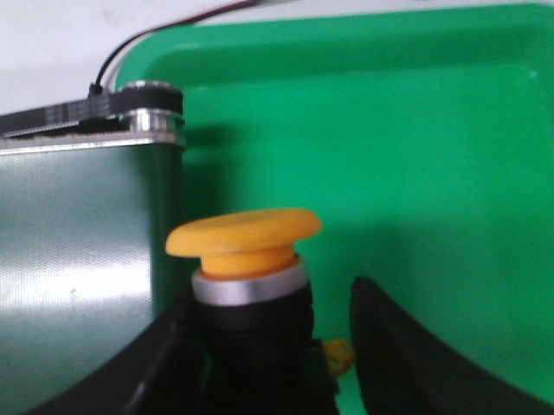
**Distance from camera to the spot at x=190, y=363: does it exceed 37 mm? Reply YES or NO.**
YES.

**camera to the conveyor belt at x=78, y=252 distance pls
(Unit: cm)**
16.3 cm.

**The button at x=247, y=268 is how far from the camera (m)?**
0.092 m.

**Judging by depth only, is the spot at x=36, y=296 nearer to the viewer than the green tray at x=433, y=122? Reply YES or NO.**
YES.

